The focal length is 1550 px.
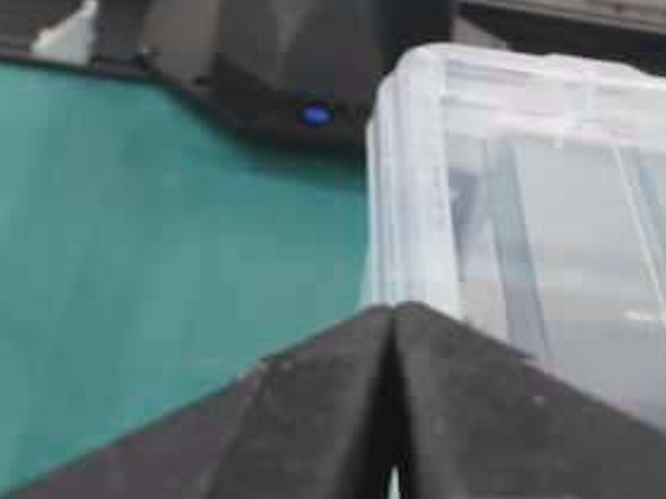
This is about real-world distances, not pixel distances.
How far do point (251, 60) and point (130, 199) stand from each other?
0.100 m

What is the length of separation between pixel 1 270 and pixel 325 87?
185 millimetres

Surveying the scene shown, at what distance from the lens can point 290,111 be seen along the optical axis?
0.740 m

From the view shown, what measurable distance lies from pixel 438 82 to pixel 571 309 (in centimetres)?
8.3

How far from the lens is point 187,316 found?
624 mm

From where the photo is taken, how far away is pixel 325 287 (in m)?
0.655

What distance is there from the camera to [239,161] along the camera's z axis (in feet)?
2.431

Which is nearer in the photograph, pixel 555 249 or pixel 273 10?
pixel 555 249

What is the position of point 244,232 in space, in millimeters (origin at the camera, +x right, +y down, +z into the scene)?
(-39, -7, 686)

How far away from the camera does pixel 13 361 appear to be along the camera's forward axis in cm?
58.5

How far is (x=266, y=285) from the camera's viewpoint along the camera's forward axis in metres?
0.652

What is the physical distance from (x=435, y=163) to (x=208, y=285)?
0.688 ft

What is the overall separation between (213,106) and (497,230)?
26.4 centimetres

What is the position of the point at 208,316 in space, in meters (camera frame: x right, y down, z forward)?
(-0.050, 0.027, 0.626)

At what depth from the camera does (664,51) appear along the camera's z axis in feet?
2.908

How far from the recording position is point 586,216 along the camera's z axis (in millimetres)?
515

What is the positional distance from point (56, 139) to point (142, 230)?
86 millimetres

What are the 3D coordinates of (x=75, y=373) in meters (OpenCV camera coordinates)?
(-0.096, 0.046, 0.584)

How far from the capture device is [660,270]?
521 mm
